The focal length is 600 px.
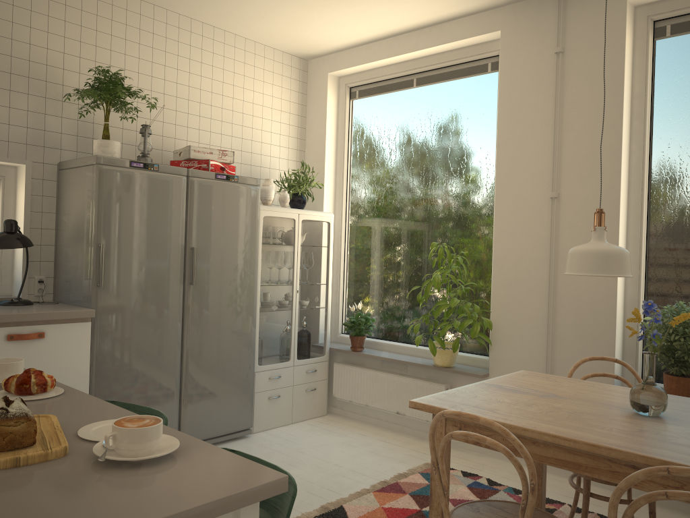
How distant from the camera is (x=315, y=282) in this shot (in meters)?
4.57

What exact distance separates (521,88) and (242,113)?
2068 millimetres

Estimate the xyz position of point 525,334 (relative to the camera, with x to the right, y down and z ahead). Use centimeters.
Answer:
(112, 49, 370)

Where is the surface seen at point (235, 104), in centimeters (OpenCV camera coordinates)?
(-83, -113, 453)

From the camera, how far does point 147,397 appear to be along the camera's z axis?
11.4 ft

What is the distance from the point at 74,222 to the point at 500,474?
2.87 m

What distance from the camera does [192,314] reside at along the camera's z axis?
369 centimetres

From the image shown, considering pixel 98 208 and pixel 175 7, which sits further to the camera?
pixel 175 7

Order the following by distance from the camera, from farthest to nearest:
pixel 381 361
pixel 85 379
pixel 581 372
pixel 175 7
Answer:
pixel 381 361, pixel 175 7, pixel 581 372, pixel 85 379

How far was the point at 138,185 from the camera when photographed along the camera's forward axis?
3400 mm

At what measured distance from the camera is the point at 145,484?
3.35ft

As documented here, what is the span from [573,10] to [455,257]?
165 centimetres

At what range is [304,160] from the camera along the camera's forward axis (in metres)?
5.07

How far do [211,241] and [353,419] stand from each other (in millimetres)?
1819

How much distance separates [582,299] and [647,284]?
0.36 m

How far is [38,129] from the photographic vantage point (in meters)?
3.49

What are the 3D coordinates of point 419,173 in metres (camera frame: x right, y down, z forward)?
(0.56, -0.61, 4.49)

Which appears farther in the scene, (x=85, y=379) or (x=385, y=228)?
(x=385, y=228)

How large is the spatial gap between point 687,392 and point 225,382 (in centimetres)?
266

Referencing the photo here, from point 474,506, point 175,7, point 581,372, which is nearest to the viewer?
point 474,506

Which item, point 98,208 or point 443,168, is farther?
point 443,168

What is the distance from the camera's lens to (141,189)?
3.41m

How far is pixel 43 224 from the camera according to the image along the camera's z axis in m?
3.52
